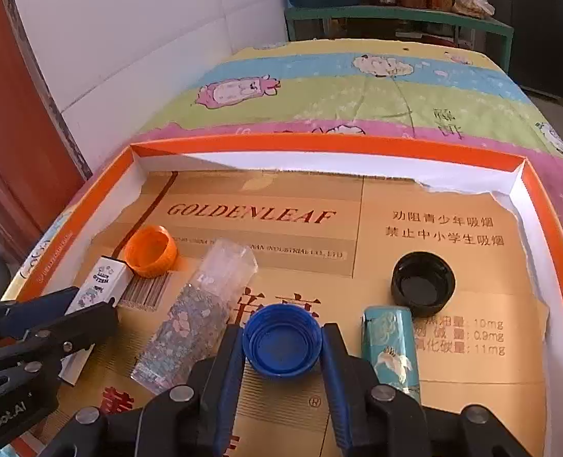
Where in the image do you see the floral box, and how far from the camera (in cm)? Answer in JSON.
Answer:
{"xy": [197, 309], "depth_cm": 13.0}

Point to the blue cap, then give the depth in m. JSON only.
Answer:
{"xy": [282, 340], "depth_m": 0.122}

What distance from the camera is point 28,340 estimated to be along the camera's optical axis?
0.304 feet

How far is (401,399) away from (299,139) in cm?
16.9

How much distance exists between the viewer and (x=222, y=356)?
3.64 inches

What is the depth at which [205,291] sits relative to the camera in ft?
0.444

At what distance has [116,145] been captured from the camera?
1.087 feet

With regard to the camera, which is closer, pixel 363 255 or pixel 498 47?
pixel 363 255

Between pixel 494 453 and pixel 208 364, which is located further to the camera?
pixel 208 364

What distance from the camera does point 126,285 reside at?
16.5 centimetres

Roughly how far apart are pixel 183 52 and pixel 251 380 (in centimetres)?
48.7

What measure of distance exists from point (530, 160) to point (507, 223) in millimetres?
110

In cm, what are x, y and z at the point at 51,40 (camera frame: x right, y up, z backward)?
(-22.7, 19.3, -21.0)

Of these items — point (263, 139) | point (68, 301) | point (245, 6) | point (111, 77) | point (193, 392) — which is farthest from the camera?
point (245, 6)

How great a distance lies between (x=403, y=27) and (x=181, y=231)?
74.83 inches

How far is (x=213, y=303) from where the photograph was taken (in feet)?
0.438

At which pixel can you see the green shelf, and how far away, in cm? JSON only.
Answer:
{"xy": [398, 16], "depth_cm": 83.9}

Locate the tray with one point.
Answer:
[560,252]

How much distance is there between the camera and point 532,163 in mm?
206

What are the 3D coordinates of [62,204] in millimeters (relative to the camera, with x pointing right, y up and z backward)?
(-224, 29, -268)

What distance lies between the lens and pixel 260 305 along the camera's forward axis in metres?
0.148
